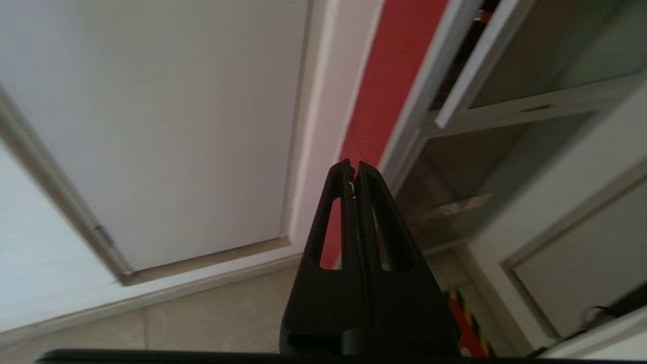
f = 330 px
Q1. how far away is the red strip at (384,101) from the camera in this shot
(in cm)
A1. About 65.2 centimeters

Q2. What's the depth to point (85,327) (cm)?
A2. About 108.8 centimeters

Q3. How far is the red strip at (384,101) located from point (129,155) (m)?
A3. About 0.547 meters

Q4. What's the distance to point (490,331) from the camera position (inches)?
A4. About 54.5 inches

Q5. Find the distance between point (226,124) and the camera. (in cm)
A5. About 73.1 centimeters

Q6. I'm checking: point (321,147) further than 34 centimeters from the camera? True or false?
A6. True

